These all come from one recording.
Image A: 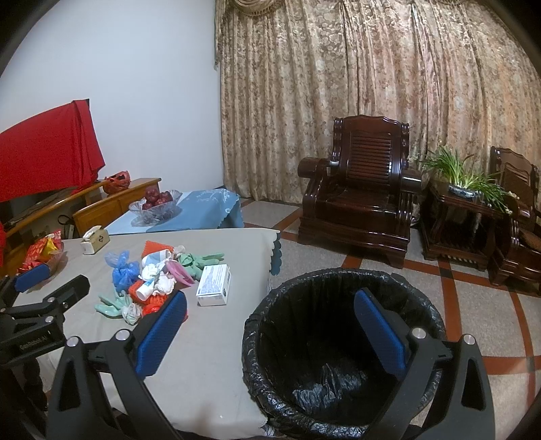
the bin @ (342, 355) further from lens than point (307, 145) No.
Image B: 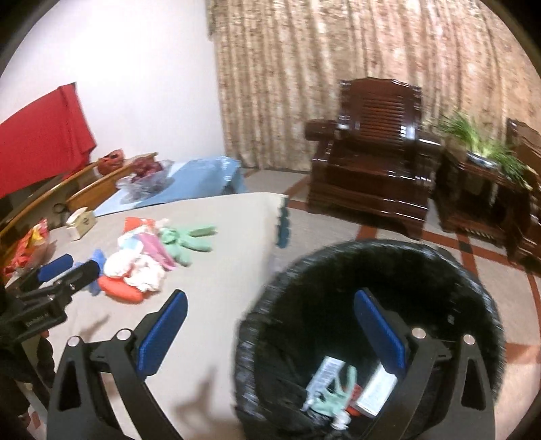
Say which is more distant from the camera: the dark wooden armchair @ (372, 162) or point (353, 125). point (353, 125)
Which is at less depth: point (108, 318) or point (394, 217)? Point (108, 318), I think.
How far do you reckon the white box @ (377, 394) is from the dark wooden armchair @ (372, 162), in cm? It comes to 133 centimetres.
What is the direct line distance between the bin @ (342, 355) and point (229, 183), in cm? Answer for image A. roughly 265 centimetres
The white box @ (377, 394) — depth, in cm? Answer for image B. The white box @ (377, 394) sits about 20 centimetres away.
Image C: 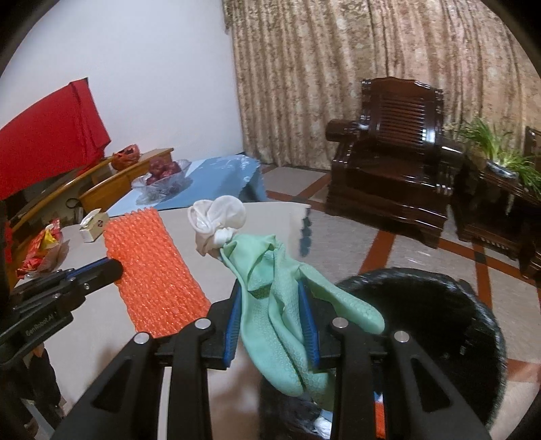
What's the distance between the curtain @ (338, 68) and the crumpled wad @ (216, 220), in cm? Estimated: 208 centimetres.
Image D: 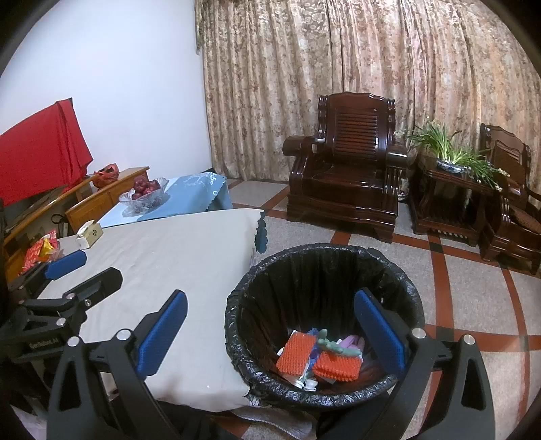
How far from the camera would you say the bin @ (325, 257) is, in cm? 44 centimetres or so.
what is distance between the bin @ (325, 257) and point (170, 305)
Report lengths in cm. The distance is about 38 centimetres.
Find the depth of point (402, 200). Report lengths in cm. Maybe 170 centimetres.
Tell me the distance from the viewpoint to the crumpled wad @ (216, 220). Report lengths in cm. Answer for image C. Maybe 13 centimetres.
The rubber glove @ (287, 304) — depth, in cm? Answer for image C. Close to 10 centimetres.
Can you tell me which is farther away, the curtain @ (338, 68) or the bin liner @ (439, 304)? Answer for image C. The curtain, it's more distant.
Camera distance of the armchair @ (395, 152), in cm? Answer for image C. Its depth is about 132 centimetres.
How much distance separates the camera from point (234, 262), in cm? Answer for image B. I'd say 34 centimetres.
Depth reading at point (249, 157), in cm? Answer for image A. Roughly 247 centimetres.
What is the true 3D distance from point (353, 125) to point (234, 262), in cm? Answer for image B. Roughly 160 centimetres.
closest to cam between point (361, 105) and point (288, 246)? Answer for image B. It looks like point (288, 246) is nearer.
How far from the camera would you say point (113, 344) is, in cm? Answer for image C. Approximately 24 centimetres.
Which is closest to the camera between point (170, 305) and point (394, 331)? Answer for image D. That would be point (394, 331).
